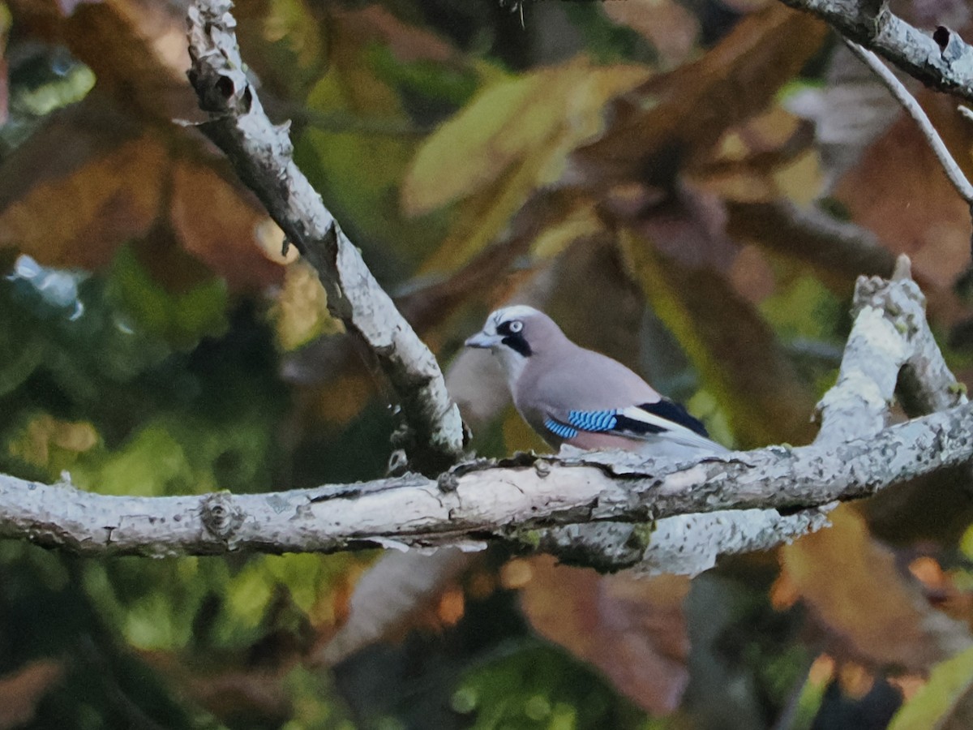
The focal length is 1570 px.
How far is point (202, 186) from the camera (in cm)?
117.6
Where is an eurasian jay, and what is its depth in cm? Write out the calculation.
Position in the image: (585, 392)
Edges: (480, 332), (725, 451)
Apparent span = sqrt((725 - 480)^2 + (451 - 332)^2) = 272 px
Actual span: about 21.0 cm
Distance = focal length * actual span / apparent span = 1570 * 21.0 / 272 = 121.2 cm
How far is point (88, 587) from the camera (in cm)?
128.0
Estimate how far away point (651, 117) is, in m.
1.151
